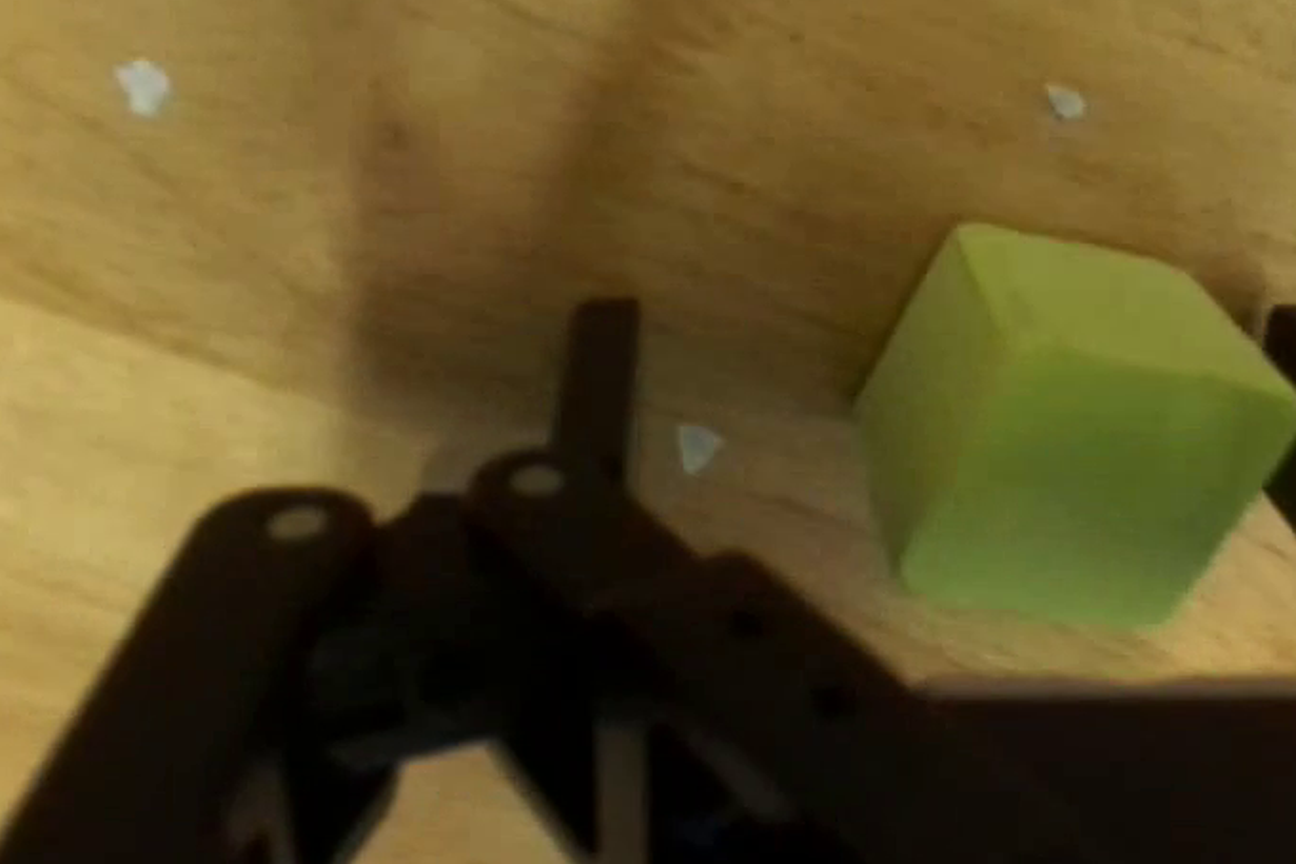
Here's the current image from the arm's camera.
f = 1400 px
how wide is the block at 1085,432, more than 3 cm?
yes
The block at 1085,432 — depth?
approx. 13.4 cm
